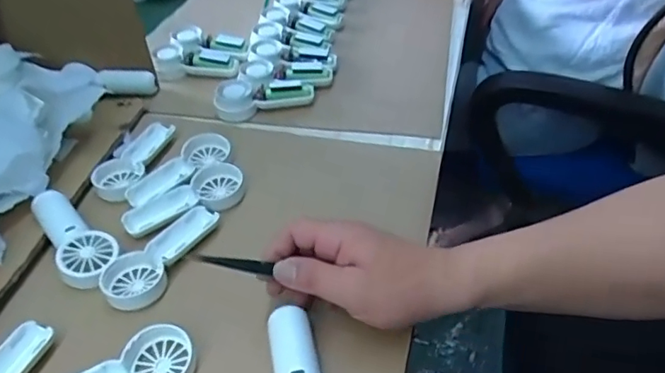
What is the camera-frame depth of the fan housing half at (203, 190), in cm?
49.1
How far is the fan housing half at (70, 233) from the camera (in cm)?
45.0
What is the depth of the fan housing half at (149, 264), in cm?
44.3
